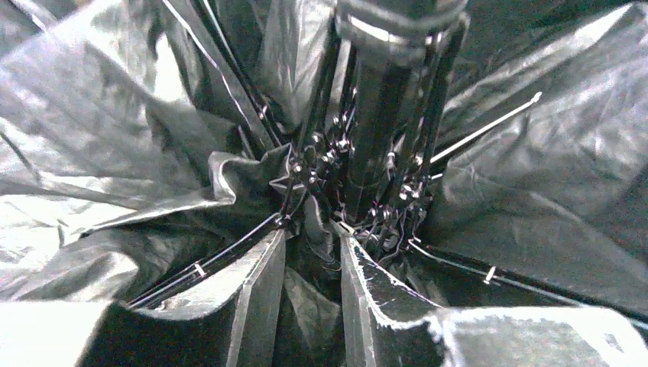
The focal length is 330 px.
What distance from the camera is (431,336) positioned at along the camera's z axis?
0.041 m

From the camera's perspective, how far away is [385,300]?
76 mm

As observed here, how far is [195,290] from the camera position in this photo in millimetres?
83

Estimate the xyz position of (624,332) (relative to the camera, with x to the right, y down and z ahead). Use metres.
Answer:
(0.029, 0.014, 0.032)

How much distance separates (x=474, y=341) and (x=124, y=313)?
0.039 metres

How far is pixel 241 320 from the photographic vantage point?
8.3 centimetres

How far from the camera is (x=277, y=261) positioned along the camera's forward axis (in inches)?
5.43

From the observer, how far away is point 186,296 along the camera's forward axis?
0.079 m

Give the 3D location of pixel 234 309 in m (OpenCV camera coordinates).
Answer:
(-0.022, 0.029, 0.077)

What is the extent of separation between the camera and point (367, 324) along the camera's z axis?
0.257 feet

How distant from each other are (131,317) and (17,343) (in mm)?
10

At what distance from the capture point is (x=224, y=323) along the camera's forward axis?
2.75 inches

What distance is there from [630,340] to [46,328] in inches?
2.20

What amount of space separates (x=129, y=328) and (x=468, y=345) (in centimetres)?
3.9

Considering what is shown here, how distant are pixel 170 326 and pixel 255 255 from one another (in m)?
0.067

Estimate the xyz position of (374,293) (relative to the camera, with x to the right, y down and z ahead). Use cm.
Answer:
(1.1, 2.7, 8.1)

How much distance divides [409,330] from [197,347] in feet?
0.119

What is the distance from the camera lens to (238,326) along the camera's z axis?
0.081 meters
